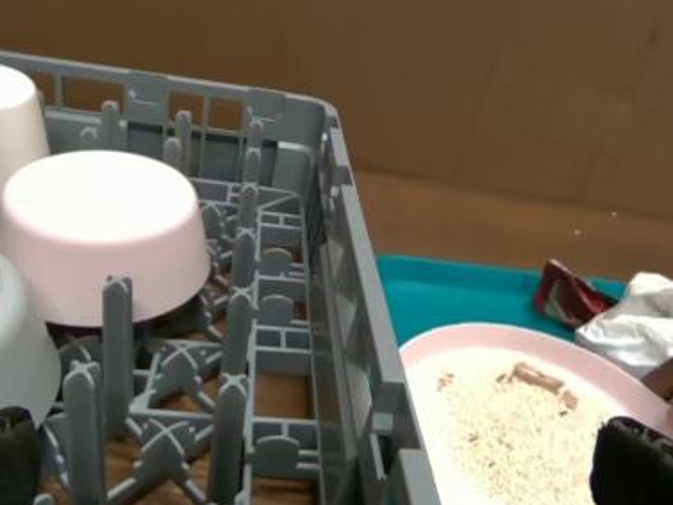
Between point (456, 368) and point (618, 49), the lens is nearest to point (456, 368).
Looking through the camera, point (632, 438) is about 3 inches away.
The distance from the camera to point (286, 74) comes out to 22 inches.
From the lens, point (281, 418) is about 11 inches away.
When point (225, 427) and point (188, 104) are compared by camera distance, the farther is point (188, 104).
